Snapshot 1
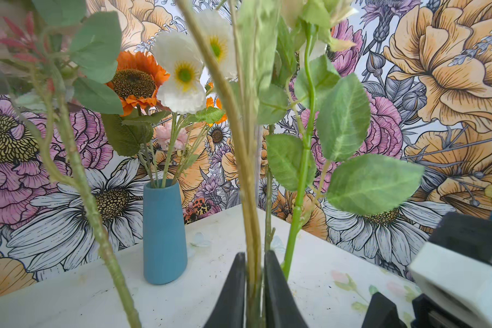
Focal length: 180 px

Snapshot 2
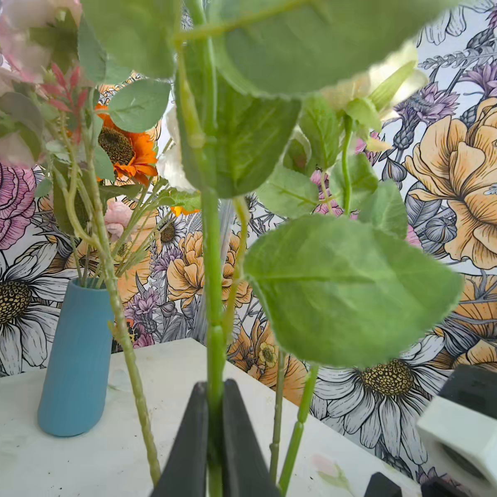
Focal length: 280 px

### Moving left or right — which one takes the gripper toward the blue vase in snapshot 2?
left

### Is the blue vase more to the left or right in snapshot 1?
left

